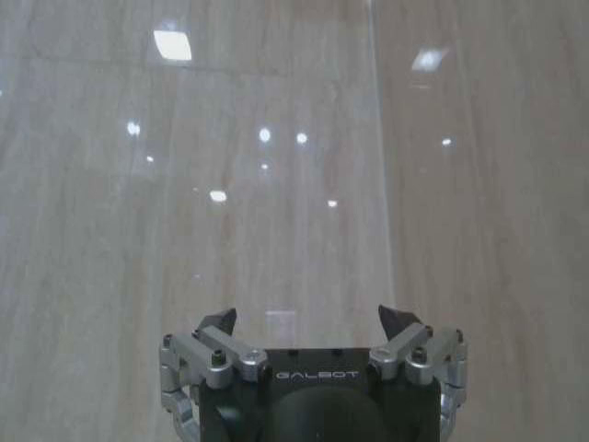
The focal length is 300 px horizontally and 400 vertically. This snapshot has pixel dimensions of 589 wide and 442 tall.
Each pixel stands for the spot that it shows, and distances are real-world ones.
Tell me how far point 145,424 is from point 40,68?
531 millimetres

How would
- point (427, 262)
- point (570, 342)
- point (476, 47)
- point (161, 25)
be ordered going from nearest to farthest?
point (570, 342)
point (476, 47)
point (427, 262)
point (161, 25)

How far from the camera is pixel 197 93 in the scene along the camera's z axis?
21.93 inches

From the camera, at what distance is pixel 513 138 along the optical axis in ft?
0.835

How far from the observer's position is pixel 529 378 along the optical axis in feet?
0.719

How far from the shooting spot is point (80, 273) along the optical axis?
44.4 cm

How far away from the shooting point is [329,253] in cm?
46.5

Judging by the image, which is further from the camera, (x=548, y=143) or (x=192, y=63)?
(x=192, y=63)

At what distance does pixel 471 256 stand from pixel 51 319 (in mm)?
560

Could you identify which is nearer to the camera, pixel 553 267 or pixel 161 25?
pixel 553 267

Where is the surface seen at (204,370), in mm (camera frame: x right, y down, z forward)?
(-37, 43, 118)

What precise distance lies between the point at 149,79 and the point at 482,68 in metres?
0.549

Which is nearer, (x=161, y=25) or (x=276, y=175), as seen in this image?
(x=276, y=175)

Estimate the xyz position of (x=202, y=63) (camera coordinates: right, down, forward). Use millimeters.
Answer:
(-186, -244, 578)

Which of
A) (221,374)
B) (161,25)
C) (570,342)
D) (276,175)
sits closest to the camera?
(221,374)

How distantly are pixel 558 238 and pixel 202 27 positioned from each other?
2.085 feet

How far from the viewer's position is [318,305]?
447mm

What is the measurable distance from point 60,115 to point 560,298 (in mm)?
711

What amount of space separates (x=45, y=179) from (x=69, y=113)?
10.2 centimetres

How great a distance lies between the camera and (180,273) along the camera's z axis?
1.484ft

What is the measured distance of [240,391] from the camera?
113 mm

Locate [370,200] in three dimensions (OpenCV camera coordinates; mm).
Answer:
(124, -35, 493)

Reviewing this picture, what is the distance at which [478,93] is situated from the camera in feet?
0.977
